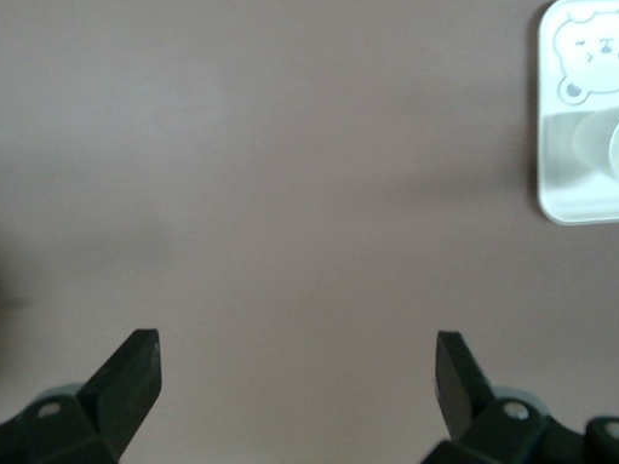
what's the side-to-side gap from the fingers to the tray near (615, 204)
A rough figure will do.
right 30 cm
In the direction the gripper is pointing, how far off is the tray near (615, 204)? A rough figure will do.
31 cm
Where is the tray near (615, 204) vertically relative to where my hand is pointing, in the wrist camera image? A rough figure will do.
up 1 cm
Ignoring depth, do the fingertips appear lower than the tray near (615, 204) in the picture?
yes
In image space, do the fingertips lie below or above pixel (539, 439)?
above
